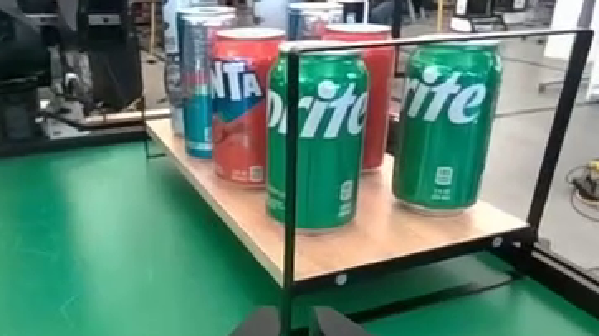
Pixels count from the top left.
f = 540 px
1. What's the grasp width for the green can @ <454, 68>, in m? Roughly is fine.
0.06 m.
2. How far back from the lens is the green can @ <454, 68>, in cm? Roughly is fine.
35 cm.
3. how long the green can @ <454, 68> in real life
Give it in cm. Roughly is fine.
12 cm.
